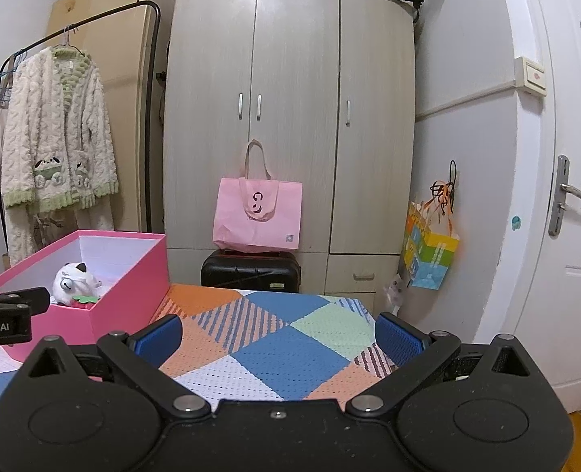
how far apart the bare tablecloth at pixel <283, 344> and the box at pixel <129, 291>
Use cm. A rough figure will do.
23
how far apart the pink tote bag at pixel <258, 215> and the wardrobe at pixel <291, 110>
Use cm. A rough figure will do.
44
how far apart the cat at pixel <74, 283> and the black suitcase at pixel <250, 273>
Use cm. A rough figure will do.
70
how far apart the point at <177, 367> and the point at <516, 117>
Use cm. A rough figure will do.
88
how far apart the point at <294, 429> and the point at <254, 75>
Use cm. A rough figure will do.
123
how far apart the point at <310, 185> and the point at <289, 184>
Use cm. A rough figure will do.
12
For this image, determine the depth of the wardrobe at pixel <291, 110>. Use cm. A rough figure will do.
112
